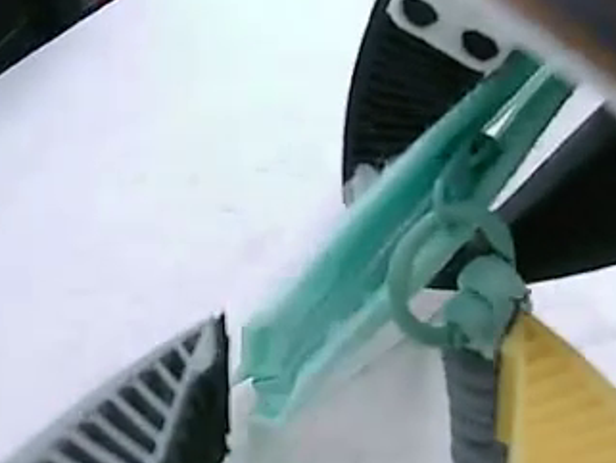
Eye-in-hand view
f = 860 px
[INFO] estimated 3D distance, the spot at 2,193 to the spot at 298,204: 17.0 cm
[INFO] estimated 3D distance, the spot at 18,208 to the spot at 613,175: 36.6 cm
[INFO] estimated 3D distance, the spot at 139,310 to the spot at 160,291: 1.3 cm
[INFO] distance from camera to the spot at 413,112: 16.4 cm
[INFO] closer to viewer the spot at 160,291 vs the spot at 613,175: the spot at 613,175
